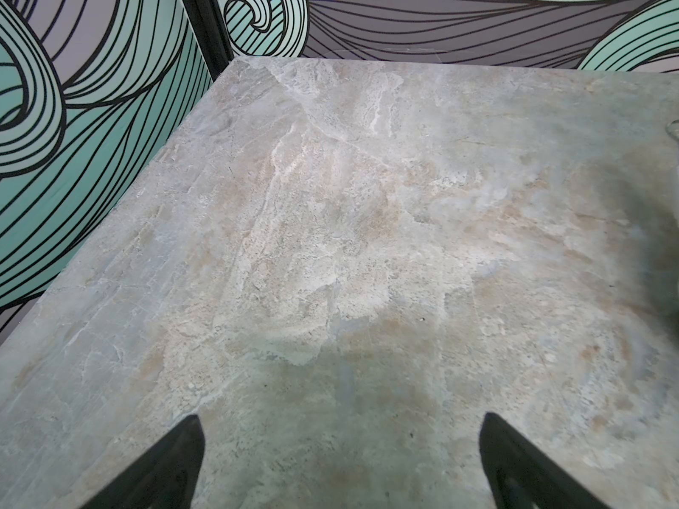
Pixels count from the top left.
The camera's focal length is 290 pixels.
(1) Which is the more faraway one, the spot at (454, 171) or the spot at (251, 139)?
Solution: spot at (251, 139)
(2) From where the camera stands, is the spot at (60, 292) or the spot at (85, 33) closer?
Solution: spot at (60, 292)
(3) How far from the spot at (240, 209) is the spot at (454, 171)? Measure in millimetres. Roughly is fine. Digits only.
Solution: 180
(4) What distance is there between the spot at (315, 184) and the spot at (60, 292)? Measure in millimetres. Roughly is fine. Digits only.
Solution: 196
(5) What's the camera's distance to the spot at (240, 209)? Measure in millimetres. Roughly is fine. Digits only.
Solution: 233
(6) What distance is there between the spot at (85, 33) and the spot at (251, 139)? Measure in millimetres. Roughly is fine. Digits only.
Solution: 159
